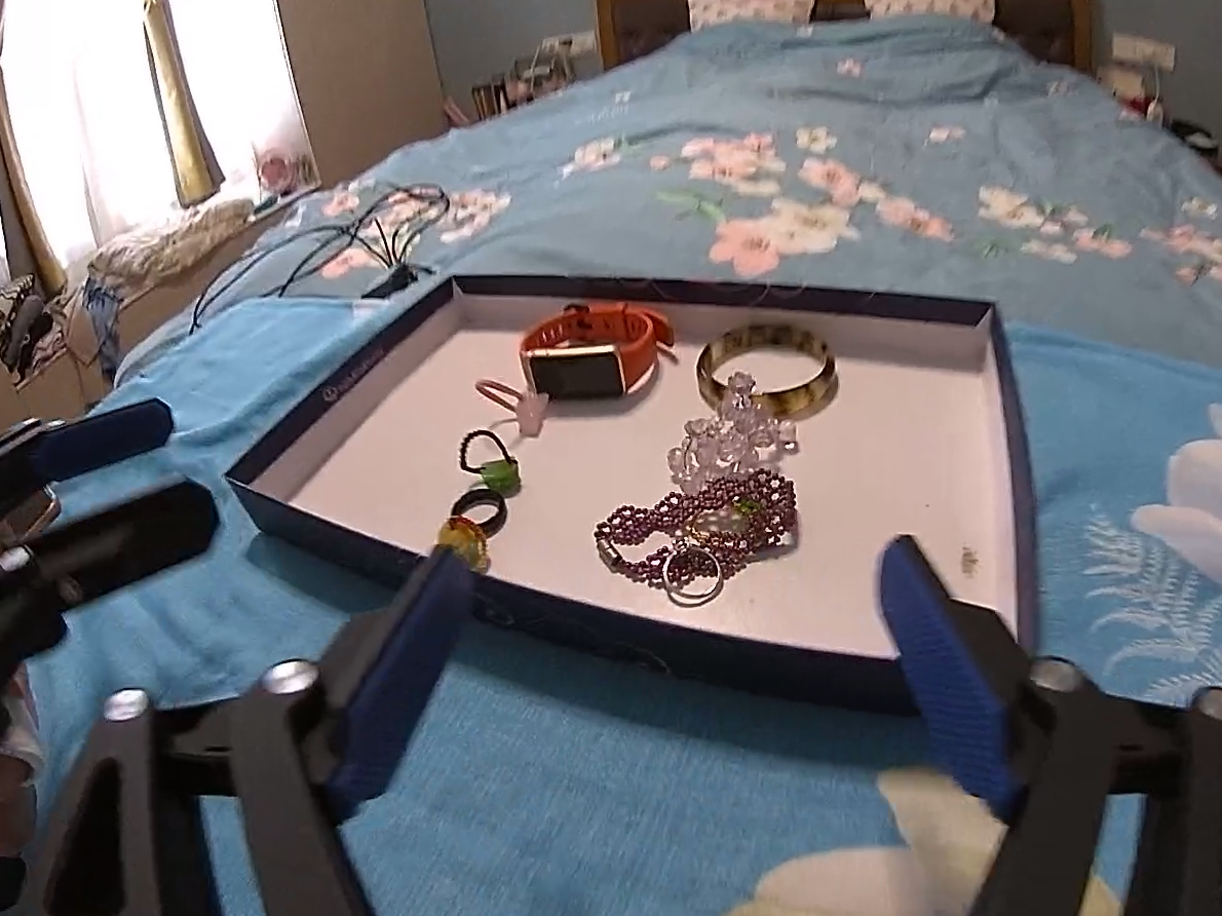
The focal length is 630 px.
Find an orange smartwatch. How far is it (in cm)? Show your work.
Pixel: (595, 351)
Edge pixels: (520, 351), (656, 351)
Size in pixels = 656 − 520 = 136 px
Actual size ≈ 6.2 cm
Distance from the camera = focal length × actual size ÷ size in pixels = 630 × 6.2 ÷ 136 = 28.7 cm
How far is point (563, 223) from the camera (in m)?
0.606
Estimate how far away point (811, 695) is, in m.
0.151
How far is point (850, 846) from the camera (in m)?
0.119
